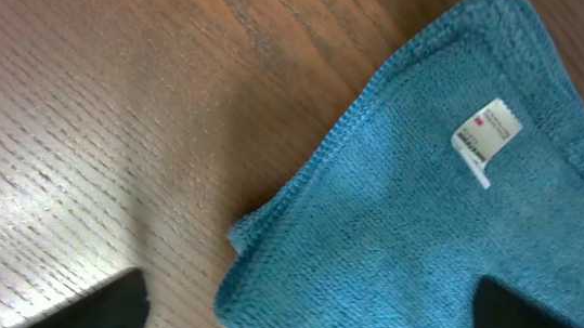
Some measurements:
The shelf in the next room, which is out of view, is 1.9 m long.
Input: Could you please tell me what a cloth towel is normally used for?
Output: It is normally used for drying or wiping things.
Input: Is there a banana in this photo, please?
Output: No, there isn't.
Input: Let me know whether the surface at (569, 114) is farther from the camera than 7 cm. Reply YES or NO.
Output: YES
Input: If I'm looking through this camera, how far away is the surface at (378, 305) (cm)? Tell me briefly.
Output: Somewhere near 13.9 cm.
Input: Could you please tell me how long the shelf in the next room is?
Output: The shelf in the next room is 1.9 m long.
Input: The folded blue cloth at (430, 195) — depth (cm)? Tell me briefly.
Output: Estimated at 14.6 cm.
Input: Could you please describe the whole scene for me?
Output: A blue cloth with a small white tag lies on a brown surface with a wood-grain look. Dark, blurry shapes, likely the gripper's fingertips, show at the lower left and lower right edges.
